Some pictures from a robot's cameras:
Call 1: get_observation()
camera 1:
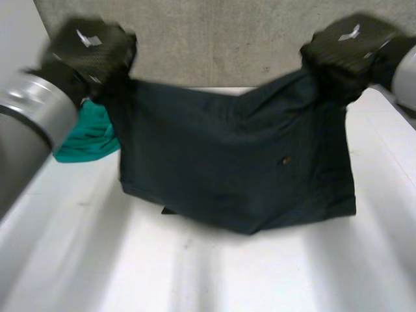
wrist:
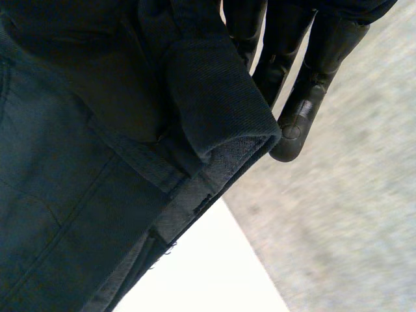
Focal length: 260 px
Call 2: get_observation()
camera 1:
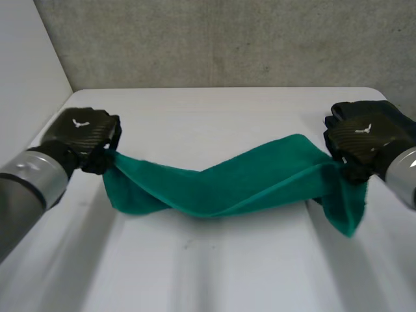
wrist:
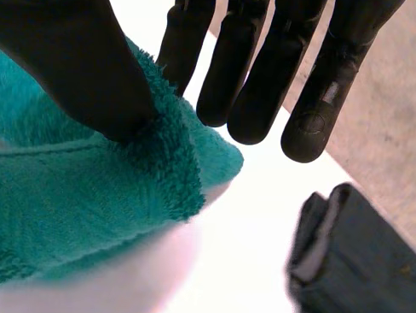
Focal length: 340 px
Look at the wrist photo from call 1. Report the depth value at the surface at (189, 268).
about 494 millimetres
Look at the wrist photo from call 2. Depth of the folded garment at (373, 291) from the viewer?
about 354 millimetres
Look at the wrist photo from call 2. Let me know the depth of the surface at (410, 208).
about 675 millimetres
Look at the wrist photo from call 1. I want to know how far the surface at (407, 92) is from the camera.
about 538 millimetres
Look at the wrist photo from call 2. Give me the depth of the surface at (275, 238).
about 414 millimetres
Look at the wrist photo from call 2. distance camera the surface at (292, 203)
about 489 millimetres
